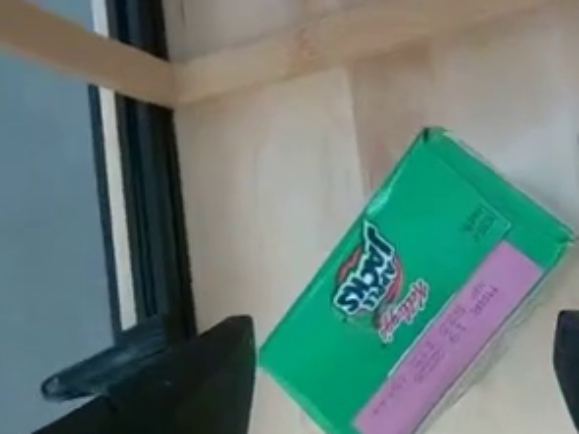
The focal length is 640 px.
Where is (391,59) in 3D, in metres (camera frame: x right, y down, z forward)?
(0.047, -0.072, 0.291)

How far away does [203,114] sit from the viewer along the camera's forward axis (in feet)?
1.12

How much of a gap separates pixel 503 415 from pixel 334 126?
0.494ft

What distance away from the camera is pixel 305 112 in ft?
1.02

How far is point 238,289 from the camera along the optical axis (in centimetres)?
32.5

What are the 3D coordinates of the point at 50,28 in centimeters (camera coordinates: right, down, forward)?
(-9.5, -7.5, 26.4)

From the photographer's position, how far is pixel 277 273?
0.32 m

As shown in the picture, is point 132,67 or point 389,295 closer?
point 389,295

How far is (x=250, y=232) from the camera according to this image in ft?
1.06

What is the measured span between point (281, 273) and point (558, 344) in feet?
0.71

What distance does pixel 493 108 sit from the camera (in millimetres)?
268

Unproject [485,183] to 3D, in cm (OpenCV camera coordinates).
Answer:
(4.6, -0.8, 14.5)

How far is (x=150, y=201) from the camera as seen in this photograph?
13.38 inches

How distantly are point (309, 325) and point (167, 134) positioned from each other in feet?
0.70

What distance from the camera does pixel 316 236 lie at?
0.30m

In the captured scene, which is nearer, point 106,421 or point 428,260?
point 106,421

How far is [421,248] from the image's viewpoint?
5.89 inches

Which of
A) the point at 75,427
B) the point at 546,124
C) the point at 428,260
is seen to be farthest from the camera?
the point at 546,124

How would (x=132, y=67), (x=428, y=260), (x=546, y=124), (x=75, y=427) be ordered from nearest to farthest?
1. (x=75, y=427)
2. (x=428, y=260)
3. (x=546, y=124)
4. (x=132, y=67)

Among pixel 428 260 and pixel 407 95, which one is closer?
pixel 428 260

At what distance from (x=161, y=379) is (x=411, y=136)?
0.734ft

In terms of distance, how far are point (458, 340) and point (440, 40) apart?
6.85 inches

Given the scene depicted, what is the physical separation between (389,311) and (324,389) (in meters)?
0.03
